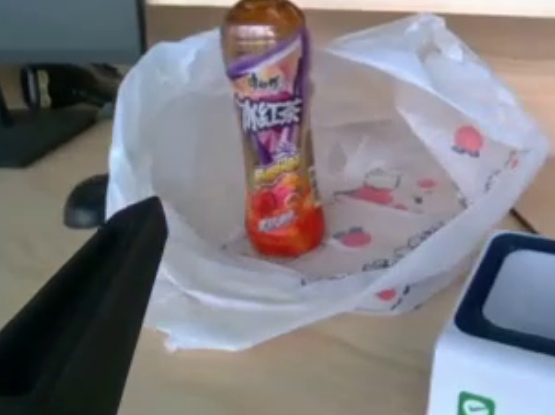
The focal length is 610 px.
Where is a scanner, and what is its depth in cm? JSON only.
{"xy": [546, 358], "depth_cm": 28.9}
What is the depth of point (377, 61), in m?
0.462
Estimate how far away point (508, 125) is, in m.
0.474
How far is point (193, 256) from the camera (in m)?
0.437
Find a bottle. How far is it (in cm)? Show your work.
Location: (271, 140)
Edge pixels: (237, 110), (307, 102)
Size in pixels = √((307 - 237)² + (110 - 102)²) = 70 px
Actual size ≈ 5.0 cm
Distance from the camera = focal length × actual size / size in pixels = 610 × 5.0 / 70 = 43.6 cm
